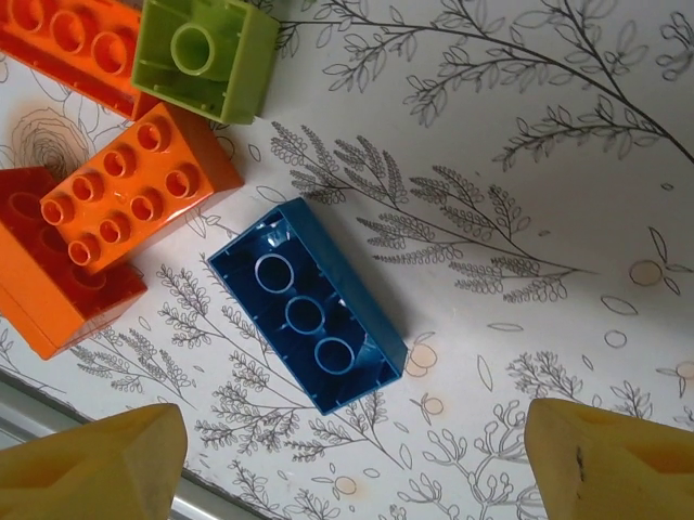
the orange lego at (167, 163) width (real) (meters): 0.031
measured depth of the blue brick at (283, 270) (meters): 0.136
distance camera to the square green brick at (206, 51) (meters): 0.122
